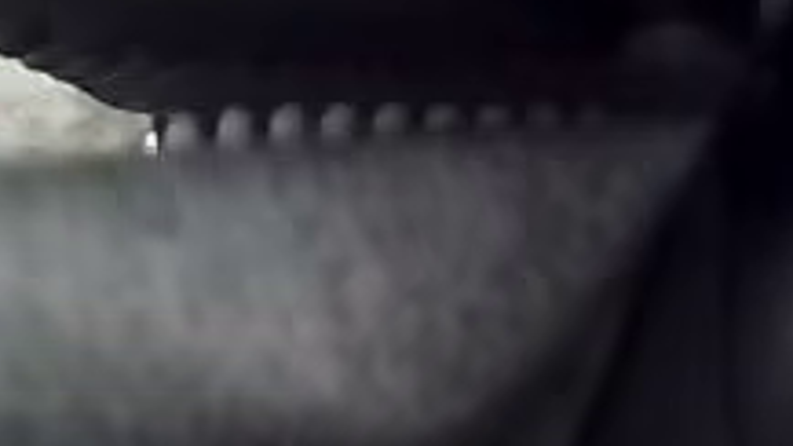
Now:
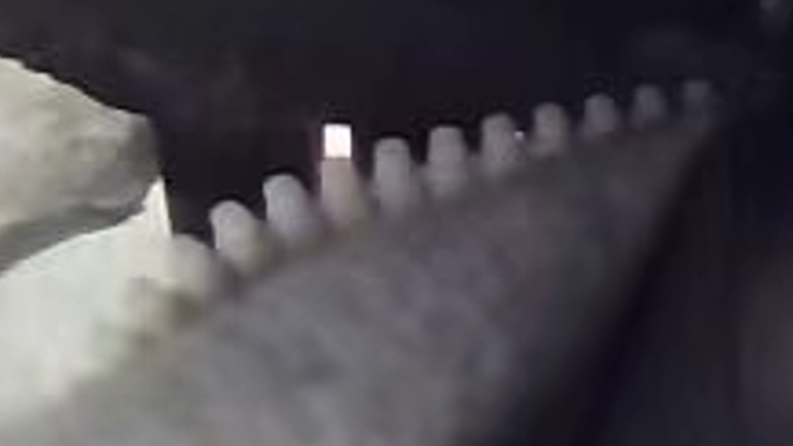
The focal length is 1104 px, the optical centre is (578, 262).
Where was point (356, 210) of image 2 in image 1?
moved
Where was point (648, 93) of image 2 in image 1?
moved
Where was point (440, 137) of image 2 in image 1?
moved
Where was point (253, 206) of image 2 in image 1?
moved
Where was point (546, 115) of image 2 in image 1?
moved
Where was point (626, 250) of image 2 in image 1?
moved
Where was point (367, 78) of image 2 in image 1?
on the gripper
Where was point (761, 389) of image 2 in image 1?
on the gripper
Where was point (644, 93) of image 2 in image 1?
moved
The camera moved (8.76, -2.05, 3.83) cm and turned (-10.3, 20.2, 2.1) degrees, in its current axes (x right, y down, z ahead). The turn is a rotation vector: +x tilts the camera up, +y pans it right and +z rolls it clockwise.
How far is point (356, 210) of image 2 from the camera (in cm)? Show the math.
In image 1: it moved, so can't triangulate
Estimated depth ≈ 7.9 cm
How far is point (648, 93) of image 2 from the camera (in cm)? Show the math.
In image 1: it moved, so can't triangulate
Estimated depth ≈ 7.8 cm
